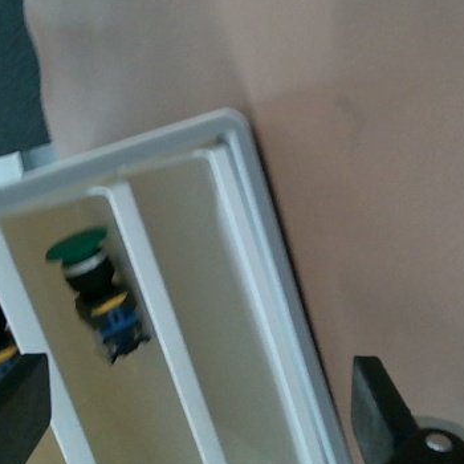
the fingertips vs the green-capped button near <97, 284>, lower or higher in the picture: lower
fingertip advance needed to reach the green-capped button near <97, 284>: 15 cm
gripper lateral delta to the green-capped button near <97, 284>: left 7 cm
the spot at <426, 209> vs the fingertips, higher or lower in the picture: higher
